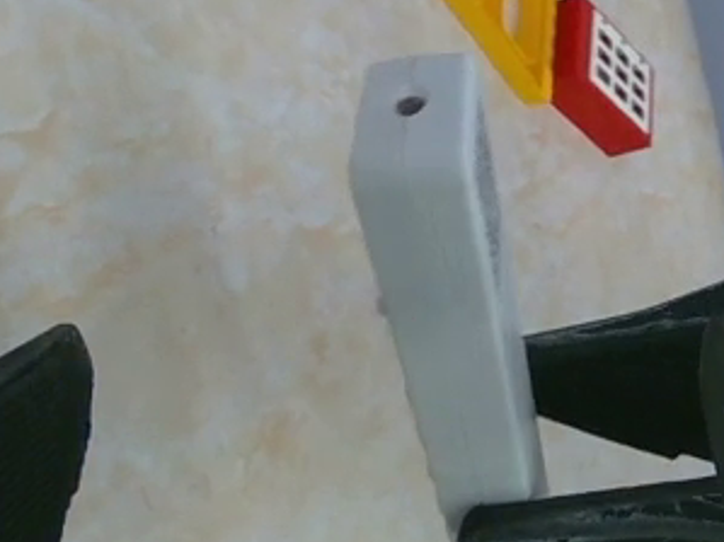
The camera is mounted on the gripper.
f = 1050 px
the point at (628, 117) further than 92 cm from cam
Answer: No
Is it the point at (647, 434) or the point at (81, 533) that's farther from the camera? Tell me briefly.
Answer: It would be the point at (81, 533).
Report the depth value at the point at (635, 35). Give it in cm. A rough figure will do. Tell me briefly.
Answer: 78 cm, roughly.
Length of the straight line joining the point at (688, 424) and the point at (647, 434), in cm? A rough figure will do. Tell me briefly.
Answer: ~1 cm
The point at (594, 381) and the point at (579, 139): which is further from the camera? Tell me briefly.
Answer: Looks like the point at (579, 139).
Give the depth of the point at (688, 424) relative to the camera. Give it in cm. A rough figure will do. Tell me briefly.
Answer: It's about 25 cm away.
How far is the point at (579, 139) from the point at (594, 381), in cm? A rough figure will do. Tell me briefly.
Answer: I get 47 cm.
